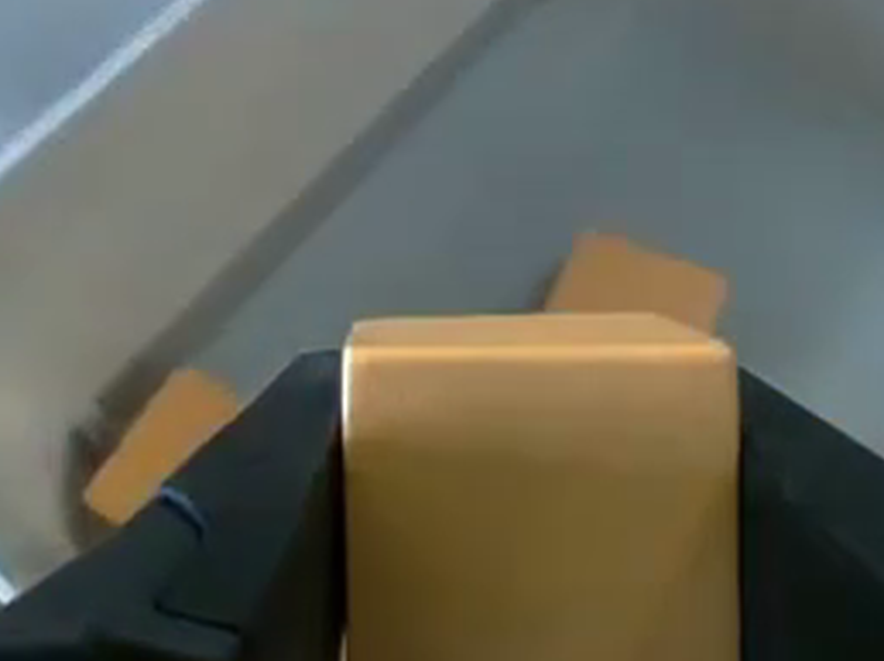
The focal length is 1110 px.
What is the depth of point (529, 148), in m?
0.245
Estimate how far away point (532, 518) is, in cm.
8.2
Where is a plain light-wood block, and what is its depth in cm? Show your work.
Position in the image: (539, 422)
Opposite edges: (347, 515), (734, 515)
Size in pixels = 734 - 347 = 387 px
Real size ~ 2.9 cm
Distance from the camera = focal length * real size / size in pixels = 1110 * 2.9 / 387 = 8.3 cm
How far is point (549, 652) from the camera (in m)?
0.083
